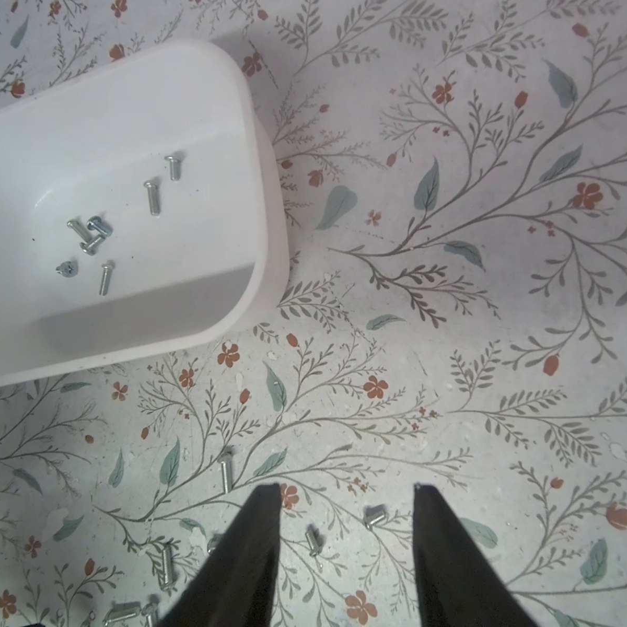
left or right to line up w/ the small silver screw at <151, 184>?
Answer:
left
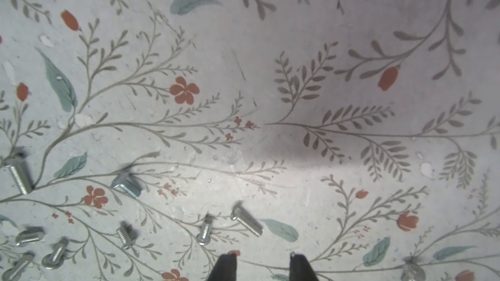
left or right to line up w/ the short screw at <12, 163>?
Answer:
left
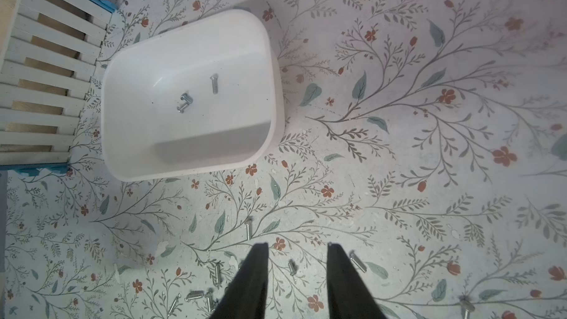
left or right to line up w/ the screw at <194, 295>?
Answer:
left
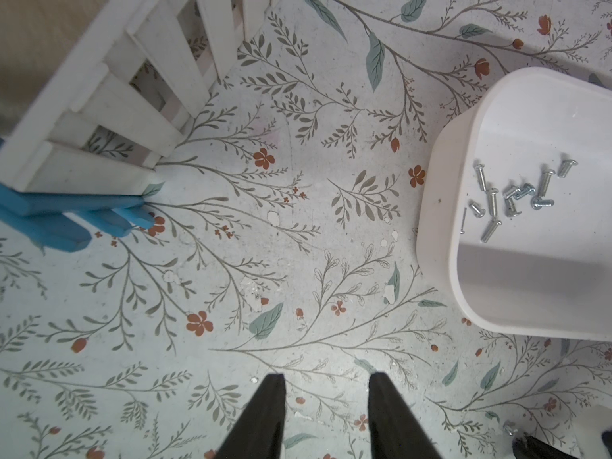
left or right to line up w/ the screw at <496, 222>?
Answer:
right
